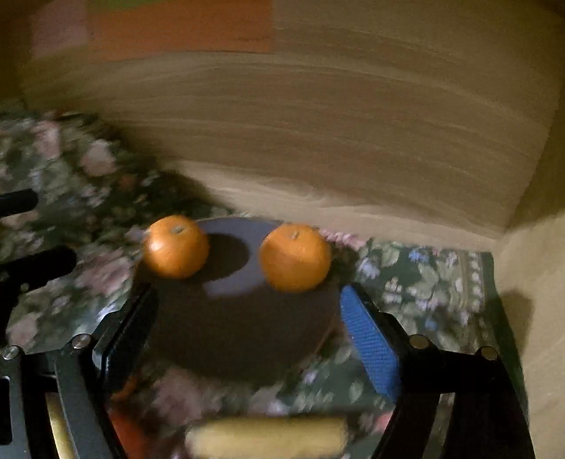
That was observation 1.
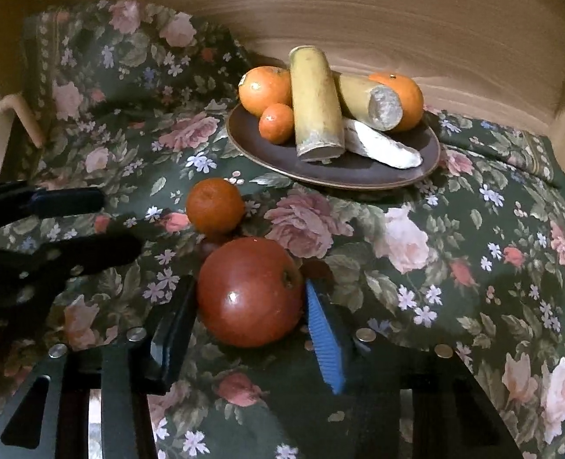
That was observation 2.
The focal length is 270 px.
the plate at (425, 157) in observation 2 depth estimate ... 19.8cm
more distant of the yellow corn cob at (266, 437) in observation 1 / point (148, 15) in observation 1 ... point (148, 15) in observation 1
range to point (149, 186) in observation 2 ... 20.6cm
